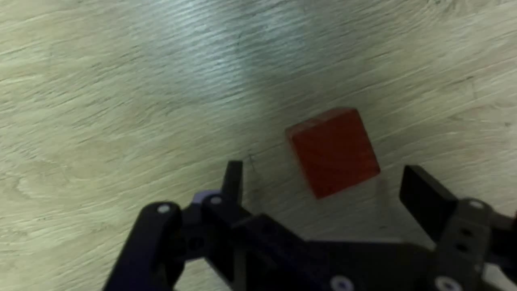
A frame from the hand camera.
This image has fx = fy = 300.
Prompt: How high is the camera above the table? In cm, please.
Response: 19.4 centimeters.

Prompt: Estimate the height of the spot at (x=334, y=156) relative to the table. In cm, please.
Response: 2.6 centimeters.

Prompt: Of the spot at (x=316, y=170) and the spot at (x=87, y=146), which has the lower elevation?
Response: The spot at (x=87, y=146).

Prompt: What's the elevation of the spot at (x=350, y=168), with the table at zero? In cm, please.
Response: 2.7 centimeters.

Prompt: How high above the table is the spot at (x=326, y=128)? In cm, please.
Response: 2.6 centimeters.

